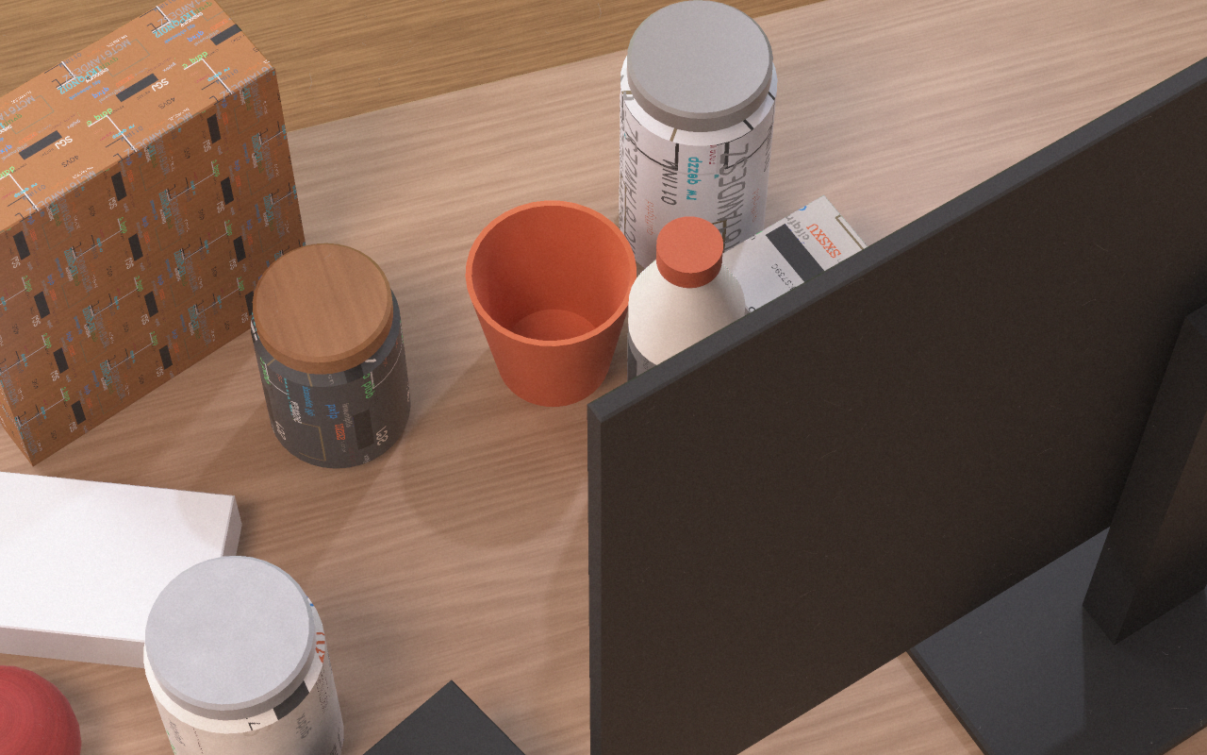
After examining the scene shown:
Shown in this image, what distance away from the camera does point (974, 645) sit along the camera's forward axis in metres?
1.316

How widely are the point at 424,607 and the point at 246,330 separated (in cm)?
18.2

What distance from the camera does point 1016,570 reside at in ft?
4.033

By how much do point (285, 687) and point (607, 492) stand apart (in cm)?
32.1

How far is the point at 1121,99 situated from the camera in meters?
1.485

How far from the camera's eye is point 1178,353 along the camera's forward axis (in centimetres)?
111.2

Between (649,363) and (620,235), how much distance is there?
8.4 cm

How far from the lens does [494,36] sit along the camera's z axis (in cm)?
234.1

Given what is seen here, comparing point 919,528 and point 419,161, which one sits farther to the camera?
point 419,161

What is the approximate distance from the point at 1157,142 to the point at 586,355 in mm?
446

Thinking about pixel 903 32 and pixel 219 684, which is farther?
pixel 903 32

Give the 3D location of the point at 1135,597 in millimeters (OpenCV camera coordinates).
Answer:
(245, 101, 1273)

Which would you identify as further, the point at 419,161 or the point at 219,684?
the point at 419,161

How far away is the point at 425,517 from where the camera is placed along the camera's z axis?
4.464 feet

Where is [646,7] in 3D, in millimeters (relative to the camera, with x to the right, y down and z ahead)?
(37, -315, 2356)

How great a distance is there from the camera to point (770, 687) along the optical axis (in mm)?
1159

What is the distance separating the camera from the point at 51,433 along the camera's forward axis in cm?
136.2
